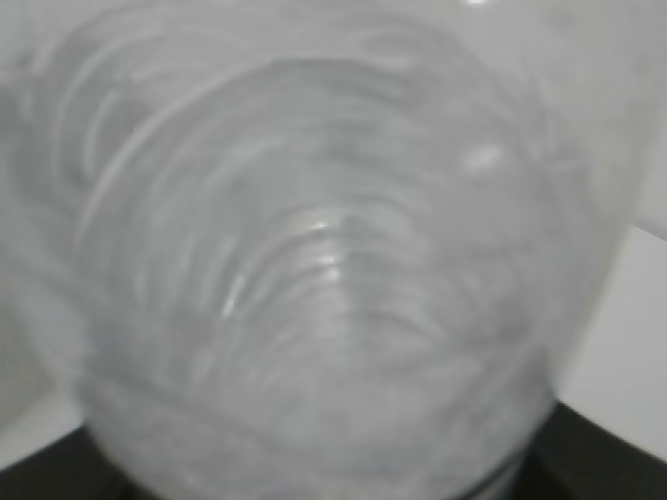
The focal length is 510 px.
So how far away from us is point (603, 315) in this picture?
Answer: approximately 36.8 cm
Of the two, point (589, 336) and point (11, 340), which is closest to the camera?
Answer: point (11, 340)
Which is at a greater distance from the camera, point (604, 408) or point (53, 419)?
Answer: point (604, 408)
